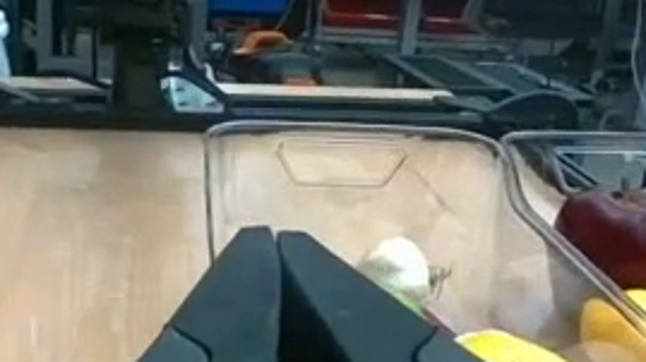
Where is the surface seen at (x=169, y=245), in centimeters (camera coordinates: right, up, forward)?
(-10.6, -4.5, 53.0)

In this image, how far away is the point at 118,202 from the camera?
1.911 feet

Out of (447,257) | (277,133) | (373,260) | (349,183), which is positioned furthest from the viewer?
(277,133)

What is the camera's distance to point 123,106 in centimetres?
74.1

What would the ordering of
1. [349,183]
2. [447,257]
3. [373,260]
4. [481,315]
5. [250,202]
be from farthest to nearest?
[349,183] → [250,202] → [447,257] → [481,315] → [373,260]

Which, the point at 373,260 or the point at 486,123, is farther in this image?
the point at 486,123

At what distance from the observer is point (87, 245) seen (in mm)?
515

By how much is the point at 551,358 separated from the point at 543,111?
551 mm

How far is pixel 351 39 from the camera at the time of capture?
378.5cm

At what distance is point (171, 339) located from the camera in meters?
0.073

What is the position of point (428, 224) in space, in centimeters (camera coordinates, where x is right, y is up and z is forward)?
(7.8, -3.2, 61.5)

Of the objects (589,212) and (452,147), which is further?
(452,147)

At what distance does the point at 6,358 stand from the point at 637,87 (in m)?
3.929

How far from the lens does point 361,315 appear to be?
8.2 cm

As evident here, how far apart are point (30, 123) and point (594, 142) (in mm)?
496

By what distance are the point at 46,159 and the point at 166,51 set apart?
16.5 cm

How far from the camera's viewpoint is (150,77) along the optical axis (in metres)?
0.742

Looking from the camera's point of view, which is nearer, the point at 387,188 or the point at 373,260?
the point at 373,260

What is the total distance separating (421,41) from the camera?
12.466 feet

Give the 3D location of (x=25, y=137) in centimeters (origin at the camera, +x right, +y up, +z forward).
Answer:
(-27.6, 3.9, 69.0)

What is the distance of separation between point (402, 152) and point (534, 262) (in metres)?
0.325

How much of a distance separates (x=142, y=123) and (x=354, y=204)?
238mm

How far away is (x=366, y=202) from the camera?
0.641 meters
